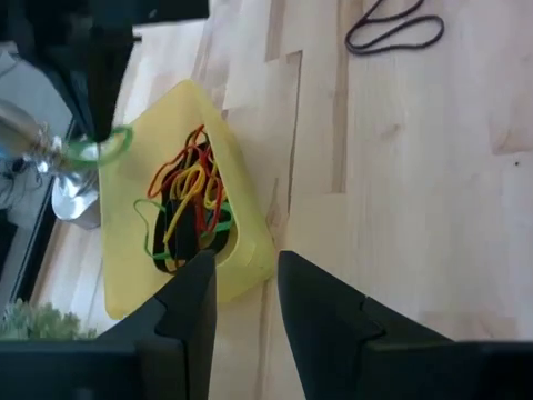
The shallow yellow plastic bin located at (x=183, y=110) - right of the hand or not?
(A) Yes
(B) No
B
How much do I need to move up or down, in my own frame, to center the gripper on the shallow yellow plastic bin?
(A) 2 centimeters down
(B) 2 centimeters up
B
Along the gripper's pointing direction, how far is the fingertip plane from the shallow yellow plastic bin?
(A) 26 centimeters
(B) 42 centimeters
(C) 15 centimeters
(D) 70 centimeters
A
